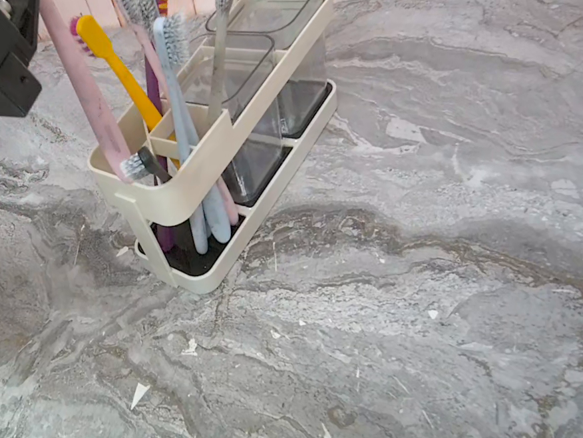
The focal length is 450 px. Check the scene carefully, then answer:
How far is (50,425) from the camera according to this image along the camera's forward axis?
294 mm

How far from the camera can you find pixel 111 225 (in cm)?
41.9

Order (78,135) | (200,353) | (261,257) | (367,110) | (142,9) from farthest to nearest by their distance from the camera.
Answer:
1. (78,135)
2. (367,110)
3. (261,257)
4. (200,353)
5. (142,9)

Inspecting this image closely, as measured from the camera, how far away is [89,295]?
368 millimetres

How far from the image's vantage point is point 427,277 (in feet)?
1.141

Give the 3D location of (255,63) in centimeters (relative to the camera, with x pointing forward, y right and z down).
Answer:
(35.3, -3.0, -10.8)

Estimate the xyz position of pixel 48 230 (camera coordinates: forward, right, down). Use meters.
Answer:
(0.429, -0.256, 0.009)

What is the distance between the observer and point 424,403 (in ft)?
0.969

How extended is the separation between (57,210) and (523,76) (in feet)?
1.426

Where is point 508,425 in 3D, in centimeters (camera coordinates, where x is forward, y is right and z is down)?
(28.7, 10.8, 10.4)

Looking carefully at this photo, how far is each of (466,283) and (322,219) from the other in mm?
104

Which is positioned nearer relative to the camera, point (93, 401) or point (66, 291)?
point (93, 401)

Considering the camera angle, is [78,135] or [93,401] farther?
[78,135]

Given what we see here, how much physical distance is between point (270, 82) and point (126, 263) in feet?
0.614

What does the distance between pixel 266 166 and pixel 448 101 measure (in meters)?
0.160

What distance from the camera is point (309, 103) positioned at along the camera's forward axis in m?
0.443

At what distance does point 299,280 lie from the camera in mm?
355

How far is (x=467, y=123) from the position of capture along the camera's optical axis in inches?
16.98

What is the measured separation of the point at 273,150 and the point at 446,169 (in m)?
0.128

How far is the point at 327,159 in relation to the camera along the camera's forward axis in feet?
1.412

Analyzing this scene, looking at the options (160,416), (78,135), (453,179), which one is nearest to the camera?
(160,416)

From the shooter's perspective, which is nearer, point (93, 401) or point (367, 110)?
point (93, 401)

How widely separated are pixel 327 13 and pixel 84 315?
305 millimetres
